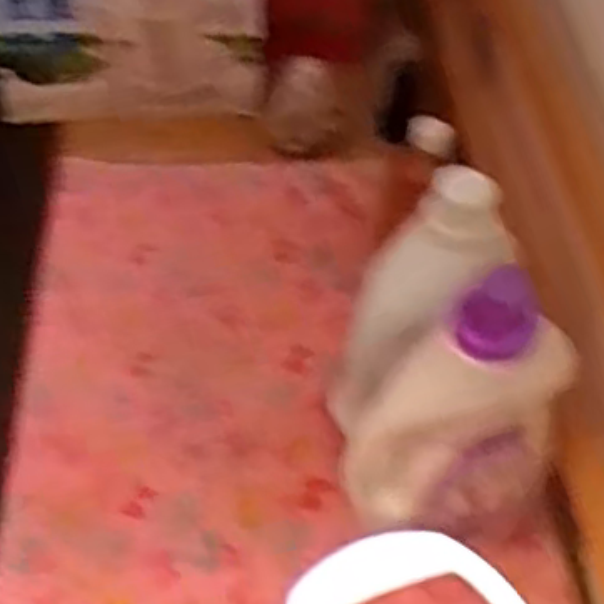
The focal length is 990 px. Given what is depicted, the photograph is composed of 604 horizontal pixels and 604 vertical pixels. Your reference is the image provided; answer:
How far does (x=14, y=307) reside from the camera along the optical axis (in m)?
1.087

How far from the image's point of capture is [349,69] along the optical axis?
3.920 ft

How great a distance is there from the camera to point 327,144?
121.4 centimetres

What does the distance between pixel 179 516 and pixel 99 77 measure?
575 mm

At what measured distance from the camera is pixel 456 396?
742 millimetres

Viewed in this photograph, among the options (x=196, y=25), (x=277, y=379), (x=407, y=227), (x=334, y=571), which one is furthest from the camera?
(x=196, y=25)

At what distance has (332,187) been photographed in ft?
3.963

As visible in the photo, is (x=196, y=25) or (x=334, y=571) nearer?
(x=334, y=571)

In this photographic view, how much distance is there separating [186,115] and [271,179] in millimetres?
136

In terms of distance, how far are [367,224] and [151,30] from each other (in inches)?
13.74

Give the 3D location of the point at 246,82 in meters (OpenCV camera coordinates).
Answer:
(-0.069, -0.273, 1.213)

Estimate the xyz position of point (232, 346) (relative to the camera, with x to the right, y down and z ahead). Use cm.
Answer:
(-7.2, 4.6, 102.4)

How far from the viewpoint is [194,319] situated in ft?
3.422

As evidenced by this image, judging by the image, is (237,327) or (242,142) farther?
(242,142)

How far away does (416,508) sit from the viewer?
81.1 cm

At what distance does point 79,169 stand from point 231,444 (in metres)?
0.445

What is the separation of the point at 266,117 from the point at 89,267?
0.304 meters

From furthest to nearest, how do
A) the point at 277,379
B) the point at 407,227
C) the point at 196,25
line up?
1. the point at 196,25
2. the point at 277,379
3. the point at 407,227

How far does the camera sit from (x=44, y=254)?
1.111 m

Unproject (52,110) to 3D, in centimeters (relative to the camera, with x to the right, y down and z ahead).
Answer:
(-31.7, -24.2, 123.1)

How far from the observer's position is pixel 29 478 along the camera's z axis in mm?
887

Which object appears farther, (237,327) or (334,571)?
(237,327)

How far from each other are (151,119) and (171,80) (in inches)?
2.37
